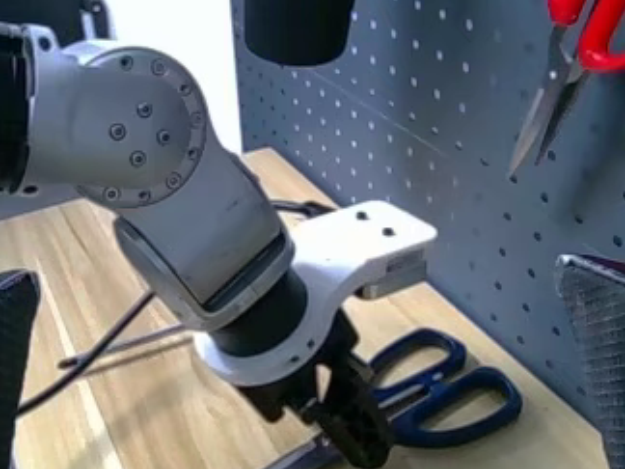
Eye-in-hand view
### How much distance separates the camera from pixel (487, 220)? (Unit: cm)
47.0

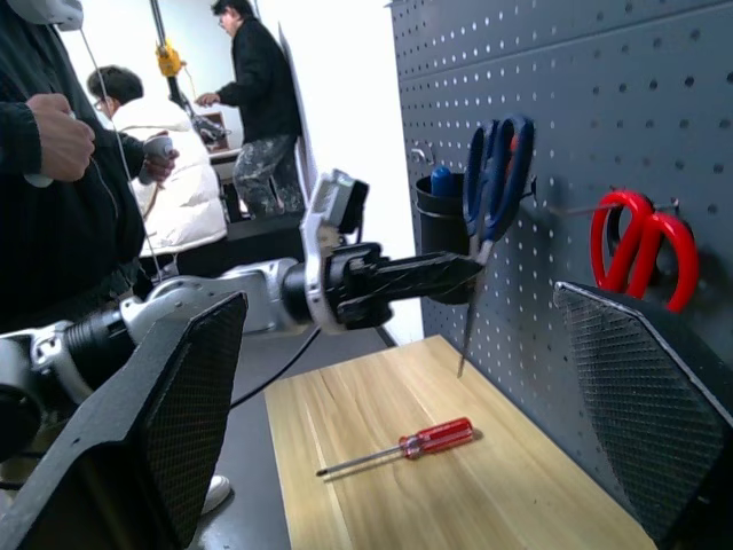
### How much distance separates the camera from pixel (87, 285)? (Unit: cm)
86.7

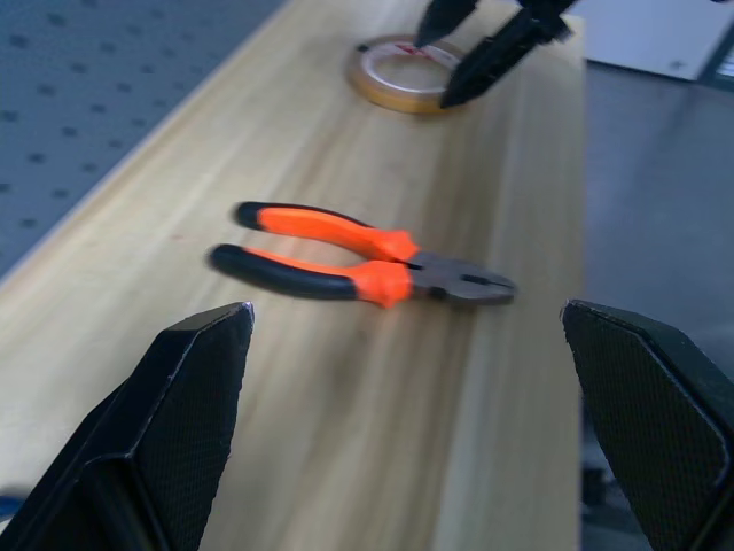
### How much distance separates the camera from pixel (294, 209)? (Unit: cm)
24.8

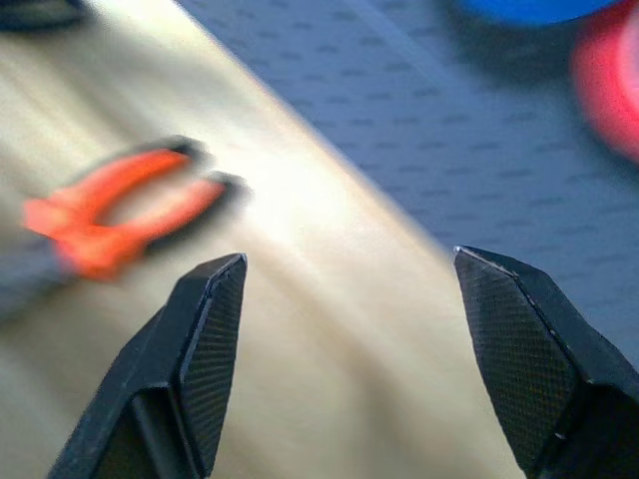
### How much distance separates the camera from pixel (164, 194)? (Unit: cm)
23.0

